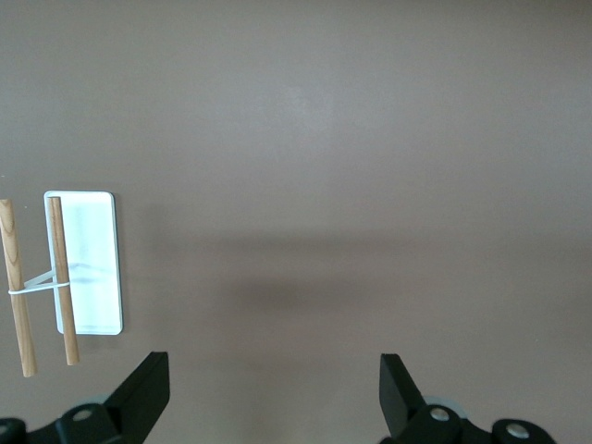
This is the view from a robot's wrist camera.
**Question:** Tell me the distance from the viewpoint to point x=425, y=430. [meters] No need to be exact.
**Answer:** 0.10

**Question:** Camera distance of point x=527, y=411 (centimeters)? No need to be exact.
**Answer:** 63

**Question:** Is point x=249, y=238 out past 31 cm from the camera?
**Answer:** yes

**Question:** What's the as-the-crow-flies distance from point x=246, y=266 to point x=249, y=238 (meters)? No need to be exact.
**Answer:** 0.05

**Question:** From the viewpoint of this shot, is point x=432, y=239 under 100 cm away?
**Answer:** yes

